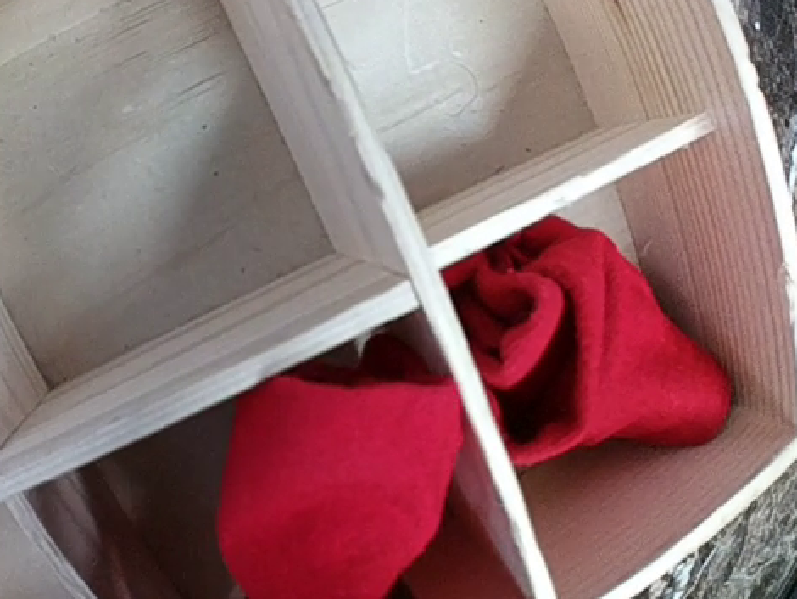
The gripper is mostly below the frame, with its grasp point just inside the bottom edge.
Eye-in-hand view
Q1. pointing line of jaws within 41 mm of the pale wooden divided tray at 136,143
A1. No

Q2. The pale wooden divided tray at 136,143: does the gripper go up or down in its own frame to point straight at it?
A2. Up

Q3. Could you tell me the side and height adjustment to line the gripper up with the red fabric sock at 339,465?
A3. Right by 1 mm / up by 35 mm

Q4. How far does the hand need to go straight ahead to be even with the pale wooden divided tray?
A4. ~58 mm

